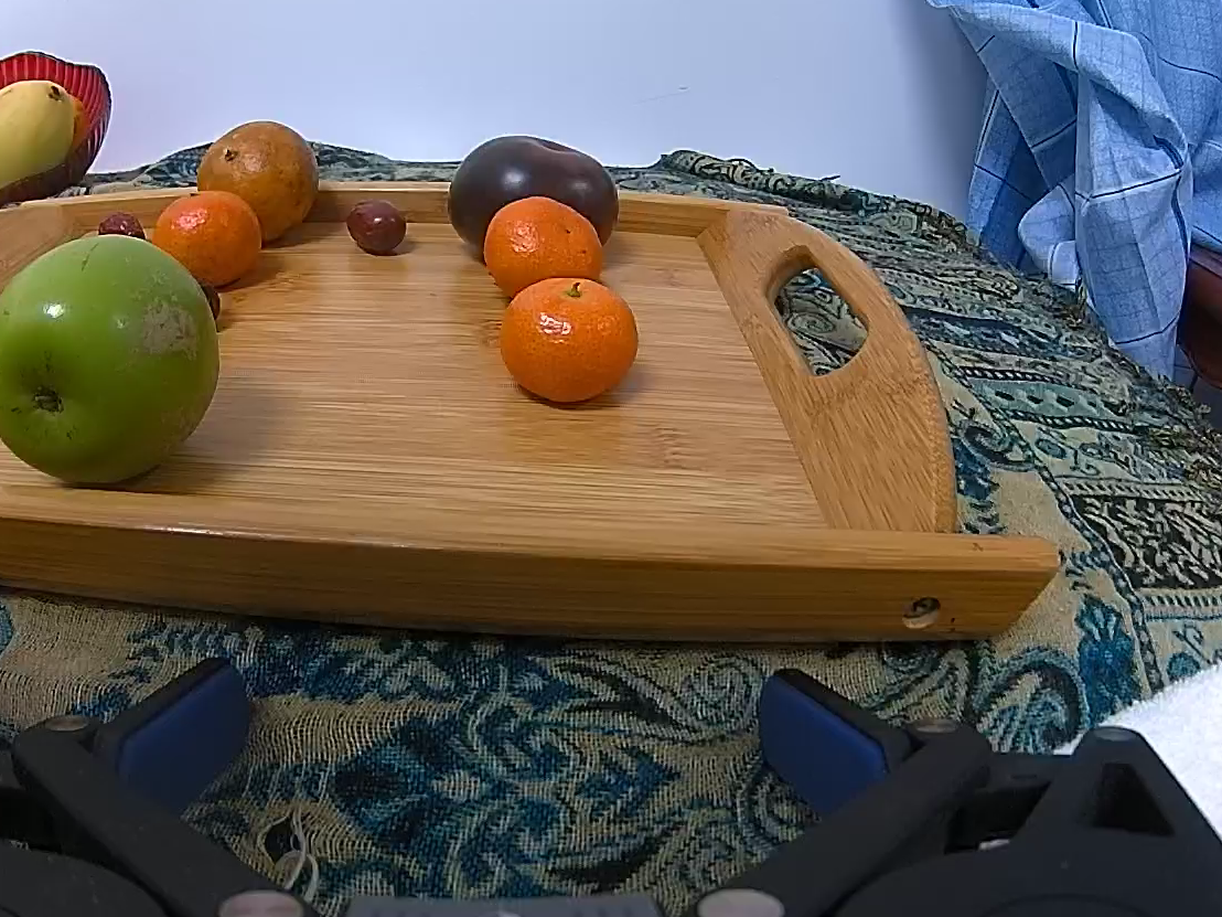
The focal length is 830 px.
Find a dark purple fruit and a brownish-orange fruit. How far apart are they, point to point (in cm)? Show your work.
Dark purple fruit: at (516, 166), depth ~ 29.4 cm
Brownish-orange fruit: at (266, 166), depth ~ 31.1 cm
Offset in the image plane ~ 10.3 cm
Depth offset = 31.1 - 29.4 = 1.7 cm
Straight-line distance = sqrt(offset in the image plane**2 + depth offset**2) = sqrt(10.3**2 + 1.7**2) = 10.4 cm
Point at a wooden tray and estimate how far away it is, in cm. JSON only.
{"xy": [370, 469], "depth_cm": 19.9}
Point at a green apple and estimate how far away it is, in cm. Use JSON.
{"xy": [100, 344], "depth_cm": 15.7}
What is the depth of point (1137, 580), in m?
0.176
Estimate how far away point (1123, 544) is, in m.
0.191
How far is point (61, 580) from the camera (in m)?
0.163
